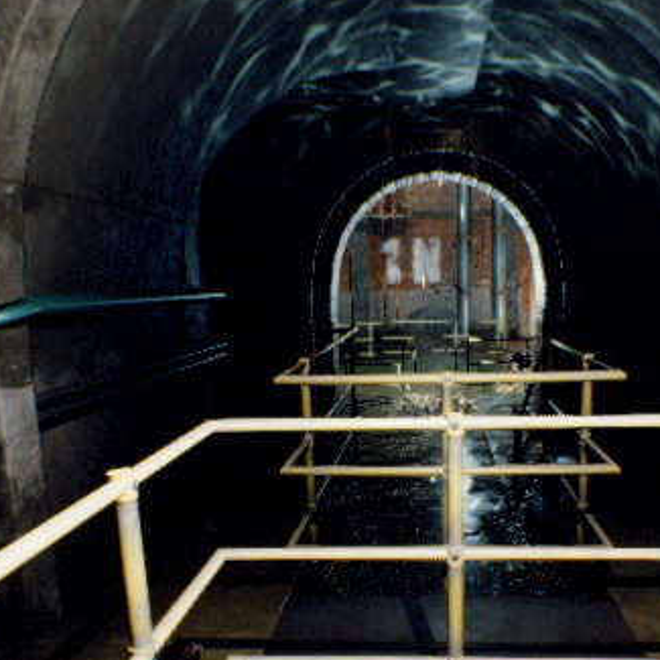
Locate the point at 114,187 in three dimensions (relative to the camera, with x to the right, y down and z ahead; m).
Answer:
(-1.37, -0.87, 4.60)

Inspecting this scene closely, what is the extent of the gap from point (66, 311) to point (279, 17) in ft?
8.95

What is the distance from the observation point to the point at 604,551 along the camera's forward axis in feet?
7.23

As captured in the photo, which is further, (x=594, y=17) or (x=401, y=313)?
(x=401, y=313)

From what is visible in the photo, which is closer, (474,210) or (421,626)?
(421,626)

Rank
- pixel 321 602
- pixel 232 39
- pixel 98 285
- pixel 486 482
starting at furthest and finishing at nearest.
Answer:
1. pixel 486 482
2. pixel 232 39
3. pixel 98 285
4. pixel 321 602

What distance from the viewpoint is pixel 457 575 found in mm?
2286

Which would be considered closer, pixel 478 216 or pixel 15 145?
pixel 15 145

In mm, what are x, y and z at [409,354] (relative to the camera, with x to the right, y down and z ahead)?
(2846, 984, 22616)

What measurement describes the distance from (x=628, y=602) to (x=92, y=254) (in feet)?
12.6

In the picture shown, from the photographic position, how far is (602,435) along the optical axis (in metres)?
8.24

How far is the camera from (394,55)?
645 centimetres

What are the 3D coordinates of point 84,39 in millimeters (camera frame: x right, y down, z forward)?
(-1218, -1426, 3735)

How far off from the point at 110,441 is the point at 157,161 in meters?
2.04

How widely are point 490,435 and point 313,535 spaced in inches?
277

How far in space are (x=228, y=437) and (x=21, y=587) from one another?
5.06 meters

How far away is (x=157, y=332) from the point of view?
5.42 metres

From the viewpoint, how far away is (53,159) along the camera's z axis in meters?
3.89

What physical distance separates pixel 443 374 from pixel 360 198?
22.6 ft

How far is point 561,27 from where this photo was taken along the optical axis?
18.0 feet

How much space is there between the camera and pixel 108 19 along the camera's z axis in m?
3.81

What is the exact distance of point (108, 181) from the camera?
451cm

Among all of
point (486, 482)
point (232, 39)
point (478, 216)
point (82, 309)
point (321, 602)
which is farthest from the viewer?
point (478, 216)
